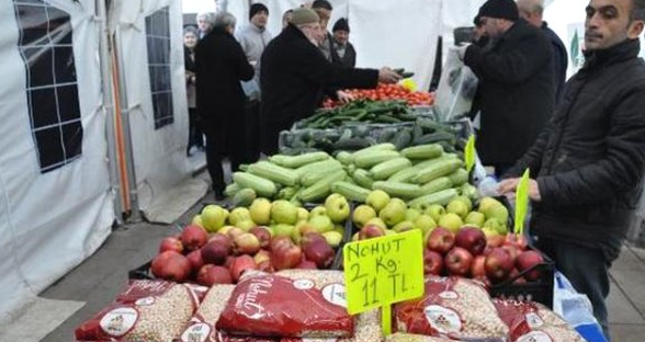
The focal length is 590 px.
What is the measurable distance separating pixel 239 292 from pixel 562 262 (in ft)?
5.16

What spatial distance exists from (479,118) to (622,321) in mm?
1667

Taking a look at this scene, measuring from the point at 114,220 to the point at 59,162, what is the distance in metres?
1.27

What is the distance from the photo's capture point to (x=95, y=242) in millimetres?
5174

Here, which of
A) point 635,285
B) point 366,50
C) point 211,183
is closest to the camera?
point 635,285

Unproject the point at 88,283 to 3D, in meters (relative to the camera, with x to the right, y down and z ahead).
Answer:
(-1.77, 0.85, 4.49)

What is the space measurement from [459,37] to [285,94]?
536cm

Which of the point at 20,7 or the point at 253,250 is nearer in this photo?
the point at 253,250

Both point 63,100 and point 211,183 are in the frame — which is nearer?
point 63,100

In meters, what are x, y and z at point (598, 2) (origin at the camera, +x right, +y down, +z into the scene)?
(1.03, -0.63, 2.20)

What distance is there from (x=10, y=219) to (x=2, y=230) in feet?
0.32

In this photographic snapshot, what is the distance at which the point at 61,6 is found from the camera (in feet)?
14.8

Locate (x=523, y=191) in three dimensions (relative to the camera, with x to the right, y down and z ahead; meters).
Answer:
(0.72, 0.07, 2.10)

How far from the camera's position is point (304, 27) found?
4874mm

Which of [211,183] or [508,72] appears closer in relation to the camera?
[508,72]

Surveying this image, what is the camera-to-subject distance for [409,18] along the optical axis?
1100 centimetres

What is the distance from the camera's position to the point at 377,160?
3016 millimetres

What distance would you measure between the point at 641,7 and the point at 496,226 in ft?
3.16

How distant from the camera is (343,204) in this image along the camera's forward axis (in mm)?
2493

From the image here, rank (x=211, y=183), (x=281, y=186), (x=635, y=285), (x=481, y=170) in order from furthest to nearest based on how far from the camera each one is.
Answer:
(x=211, y=183) → (x=635, y=285) → (x=481, y=170) → (x=281, y=186)

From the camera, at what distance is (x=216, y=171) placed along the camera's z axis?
6.75m

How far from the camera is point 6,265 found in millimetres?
3950

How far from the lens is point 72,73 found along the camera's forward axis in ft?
15.6
